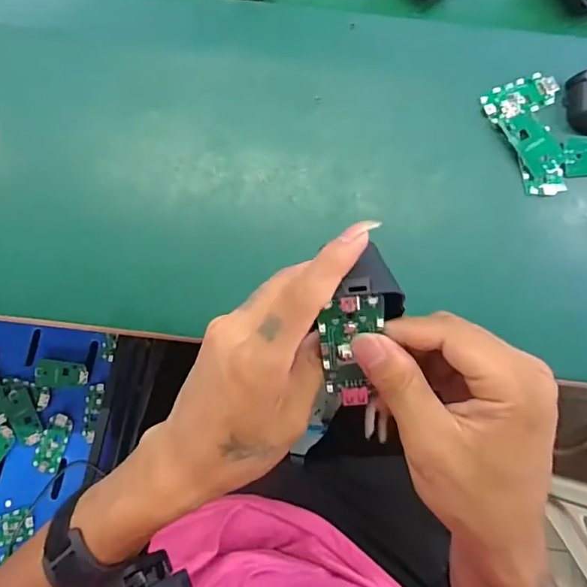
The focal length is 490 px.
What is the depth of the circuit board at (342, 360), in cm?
24.5
